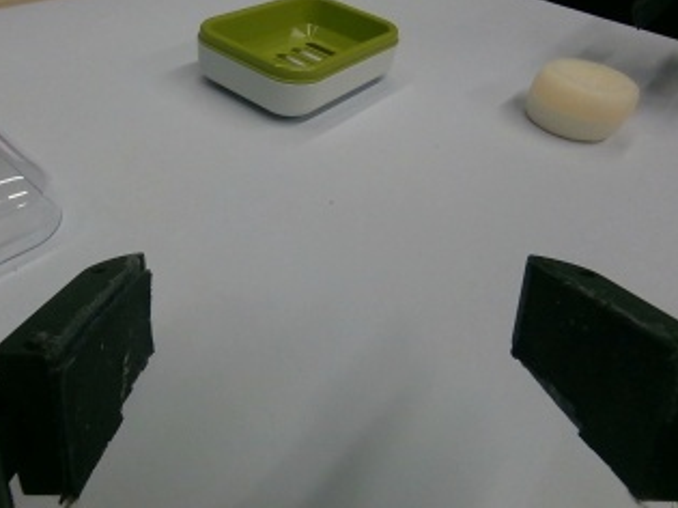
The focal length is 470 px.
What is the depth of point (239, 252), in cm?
21.9
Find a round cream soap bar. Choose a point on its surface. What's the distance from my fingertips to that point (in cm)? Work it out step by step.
Where the fingertips would meet: at (332, 280), depth ≈ 11.4 cm
Round cream soap bar: at (582, 93), depth ≈ 30.7 cm
Ahead = object depth - fingertip depth = 30.7 - 11.4 = 19.3 cm
Right of the fingertips ≈ 18.2 cm
Down from the fingertips ≈ -11.1 cm
Distance = sqrt(ahead^2 + right^2 + down^2) = sqrt(19.3^2 + 18.2^2 + (-11.1)^2) = 28.8 cm
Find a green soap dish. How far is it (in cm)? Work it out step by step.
Pixel: (293, 50)
Opposite edges: (208, 79), (395, 28)
Apparent span = sqrt((395 - 208)^2 + (79 - 28)^2) = 194 px
True span ≈ 13.8 cm
Distance = focal length * true span / apparent span = 470 * 13.8 / 194 = 33.4 cm
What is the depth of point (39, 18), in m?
0.363
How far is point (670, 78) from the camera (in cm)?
43.5
